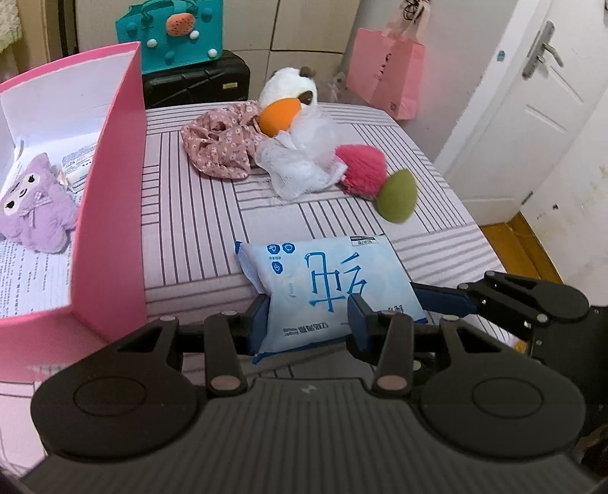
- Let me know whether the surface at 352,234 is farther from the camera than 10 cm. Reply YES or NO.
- YES
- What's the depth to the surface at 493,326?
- Approximately 22.3 cm
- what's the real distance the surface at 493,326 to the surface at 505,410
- Approximately 23.4 cm
